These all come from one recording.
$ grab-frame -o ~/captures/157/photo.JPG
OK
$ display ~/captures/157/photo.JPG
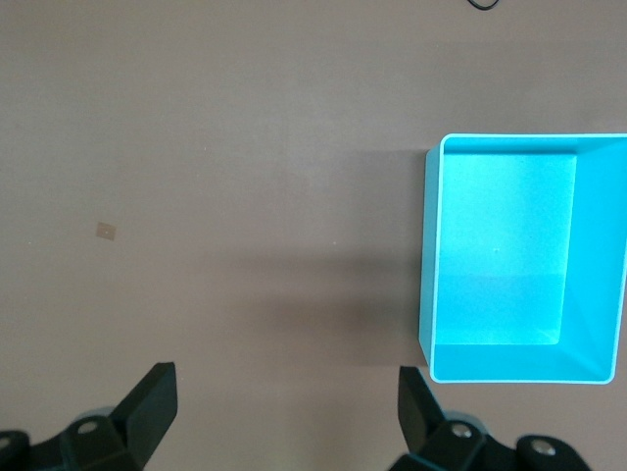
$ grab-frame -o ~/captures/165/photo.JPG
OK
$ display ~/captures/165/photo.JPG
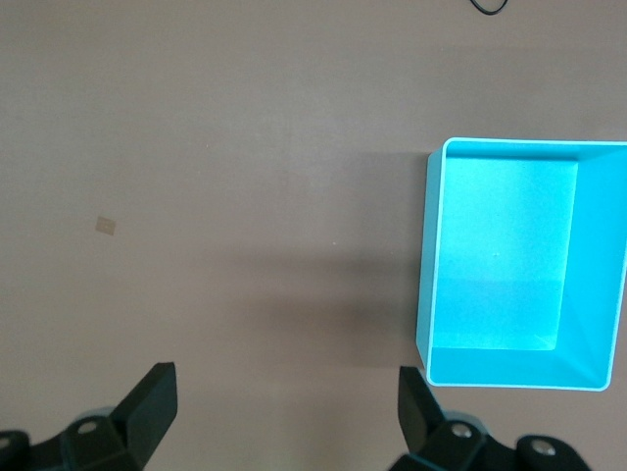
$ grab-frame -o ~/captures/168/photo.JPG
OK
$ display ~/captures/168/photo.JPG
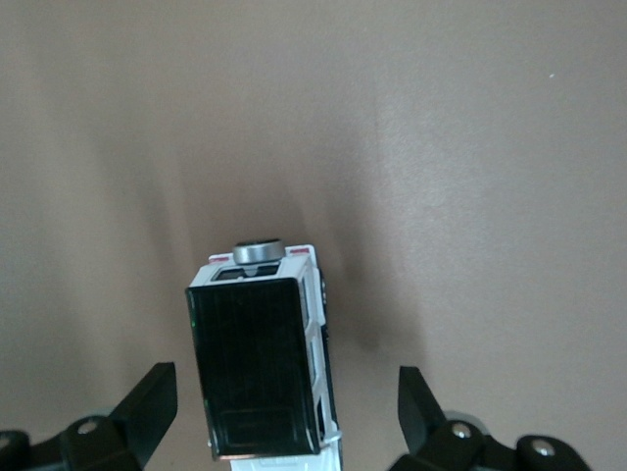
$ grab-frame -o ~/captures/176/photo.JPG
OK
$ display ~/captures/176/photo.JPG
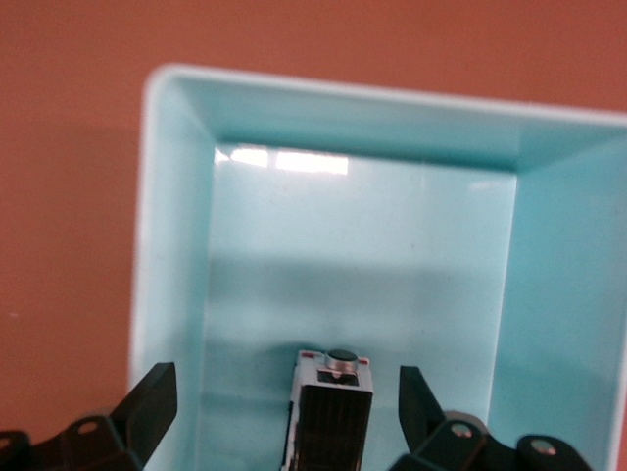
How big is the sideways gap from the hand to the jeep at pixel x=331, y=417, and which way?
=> Best guess: 0.021 meters right.
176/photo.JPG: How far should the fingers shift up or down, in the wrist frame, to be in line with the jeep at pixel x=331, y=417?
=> A correction of 0.056 meters down.
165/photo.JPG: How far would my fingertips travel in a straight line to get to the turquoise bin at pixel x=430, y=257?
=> It's 0.392 meters.
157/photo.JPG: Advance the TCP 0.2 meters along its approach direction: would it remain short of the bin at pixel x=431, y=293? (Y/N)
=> Y.
